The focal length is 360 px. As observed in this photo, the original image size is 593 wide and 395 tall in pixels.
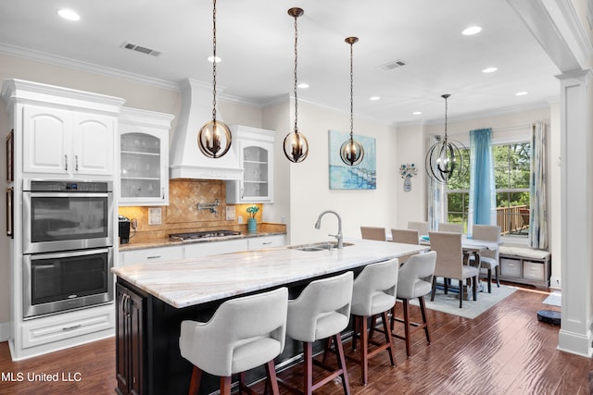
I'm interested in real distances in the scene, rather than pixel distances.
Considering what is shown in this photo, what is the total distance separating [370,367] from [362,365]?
32 cm

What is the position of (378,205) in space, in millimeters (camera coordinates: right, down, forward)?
(1628, 166, 7098)

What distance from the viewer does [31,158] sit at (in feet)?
10.7

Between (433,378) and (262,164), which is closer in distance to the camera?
(433,378)

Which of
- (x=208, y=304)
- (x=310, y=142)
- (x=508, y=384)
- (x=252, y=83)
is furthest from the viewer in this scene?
(x=310, y=142)

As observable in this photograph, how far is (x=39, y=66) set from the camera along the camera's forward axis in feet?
12.3

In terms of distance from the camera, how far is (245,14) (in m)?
2.96

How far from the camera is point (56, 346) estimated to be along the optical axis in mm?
3373

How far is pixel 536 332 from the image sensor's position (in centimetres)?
379

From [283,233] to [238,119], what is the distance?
187cm

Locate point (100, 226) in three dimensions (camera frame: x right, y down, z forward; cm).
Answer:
(-199, 29, 362)

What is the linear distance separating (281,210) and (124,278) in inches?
129

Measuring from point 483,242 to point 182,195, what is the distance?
14.3 ft

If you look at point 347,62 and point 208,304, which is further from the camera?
point 347,62

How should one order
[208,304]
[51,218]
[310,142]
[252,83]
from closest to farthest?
[208,304]
[51,218]
[252,83]
[310,142]

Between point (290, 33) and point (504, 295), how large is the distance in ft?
15.2

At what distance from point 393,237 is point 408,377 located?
243 centimetres

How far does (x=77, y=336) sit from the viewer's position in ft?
11.4

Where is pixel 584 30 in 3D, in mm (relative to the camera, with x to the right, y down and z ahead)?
(2326, -1356, 2891)

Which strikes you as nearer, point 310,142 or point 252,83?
point 252,83

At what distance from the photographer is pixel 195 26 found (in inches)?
124

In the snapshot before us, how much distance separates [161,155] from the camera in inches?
173

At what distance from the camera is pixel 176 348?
222cm
